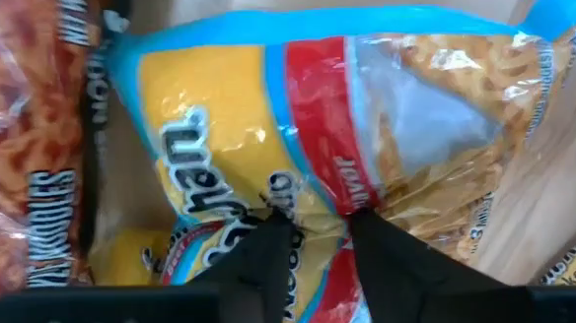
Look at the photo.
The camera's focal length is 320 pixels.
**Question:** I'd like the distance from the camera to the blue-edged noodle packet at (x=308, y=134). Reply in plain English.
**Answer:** Approximately 3.1 inches.

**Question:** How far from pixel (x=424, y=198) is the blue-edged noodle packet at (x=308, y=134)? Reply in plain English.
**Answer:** Roughly 1.6 inches.

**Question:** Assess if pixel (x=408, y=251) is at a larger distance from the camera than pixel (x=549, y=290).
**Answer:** yep

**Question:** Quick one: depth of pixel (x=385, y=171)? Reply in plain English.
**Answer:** I'd estimate 3.4 inches.

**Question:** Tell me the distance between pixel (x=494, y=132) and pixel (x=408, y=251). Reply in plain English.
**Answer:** Around 1.6 inches.

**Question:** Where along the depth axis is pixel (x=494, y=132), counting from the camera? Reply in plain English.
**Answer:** 3.2 inches from the camera.

